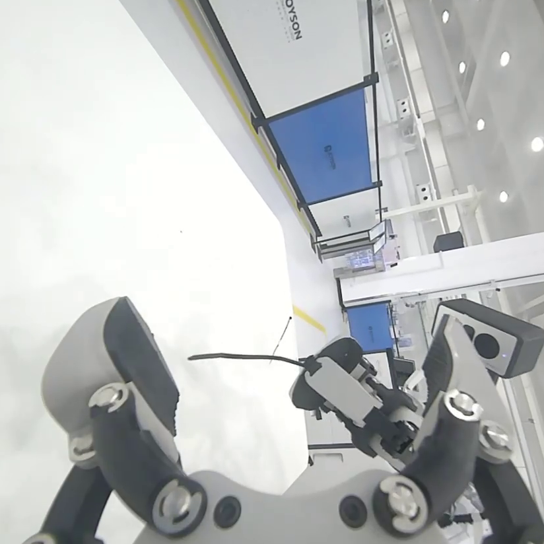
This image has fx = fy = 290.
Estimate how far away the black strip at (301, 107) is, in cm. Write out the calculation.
Actual span ≈ 81.5 cm
Edge pixels: (257, 125), (378, 76)
Span in the image = √((378 − 257)² + (125 − 76)²) = 131 px
Depth = focal length × actual span / span in the image = 290 × 81.5 / 131 = 180.4 cm
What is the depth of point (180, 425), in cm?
30.0
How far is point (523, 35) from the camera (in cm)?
335.2
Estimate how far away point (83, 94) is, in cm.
23.5
